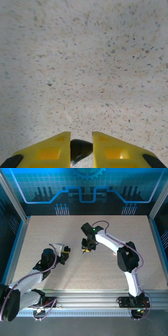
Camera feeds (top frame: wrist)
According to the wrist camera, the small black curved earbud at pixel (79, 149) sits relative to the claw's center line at seven millimetres down.
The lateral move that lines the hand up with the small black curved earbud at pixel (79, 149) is one millimetre left.
